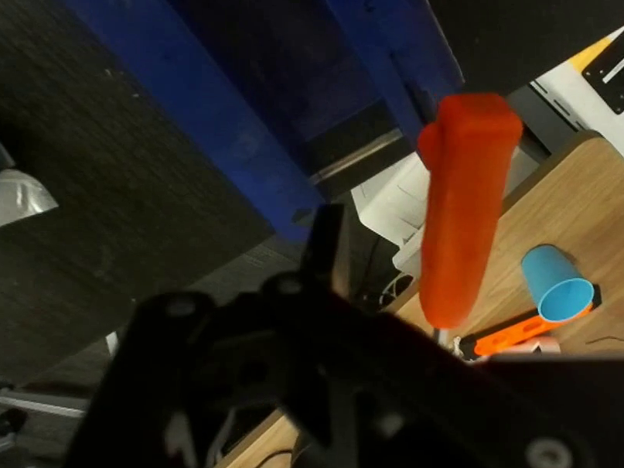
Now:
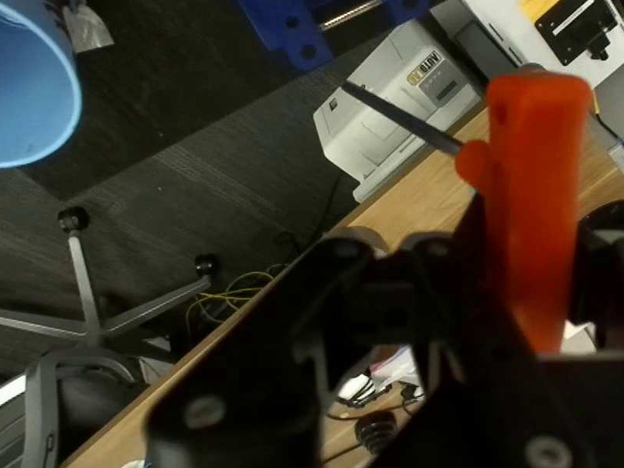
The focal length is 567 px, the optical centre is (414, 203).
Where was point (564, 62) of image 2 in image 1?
[617, 110]
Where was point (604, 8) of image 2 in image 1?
out of view
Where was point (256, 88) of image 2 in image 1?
[249, 235]
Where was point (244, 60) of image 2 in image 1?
[231, 206]
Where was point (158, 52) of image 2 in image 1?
[118, 210]
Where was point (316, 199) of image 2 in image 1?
[355, 263]
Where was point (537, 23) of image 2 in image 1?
[584, 72]
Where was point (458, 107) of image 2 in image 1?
hidden
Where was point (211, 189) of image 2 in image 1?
[246, 260]
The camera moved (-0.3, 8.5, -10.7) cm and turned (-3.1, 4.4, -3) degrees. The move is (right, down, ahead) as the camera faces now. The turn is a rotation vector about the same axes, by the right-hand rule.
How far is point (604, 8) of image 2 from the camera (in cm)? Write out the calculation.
In image 1: out of view, so can't triangulate
Depth ~ 118.7 cm
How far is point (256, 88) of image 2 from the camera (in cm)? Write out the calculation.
In image 1: (249, 235)
Lens distortion: small
Corrected for the turn = (249, 235) rotated by (3.1, -4.4, 3) degrees = (200, 195)
Parallax in y = 195 - 88 = 107 px
Pixels from centre = 195 - 203 = -8 px
Depth = (focal length * move down - pixels from centre * move ahead) / parallax = (567 * 8.5 - (-8) * (-10.7)) / 107 = (4819.5 - 85.6) / 107 = 4733.9 / 107 = 44.2 cm
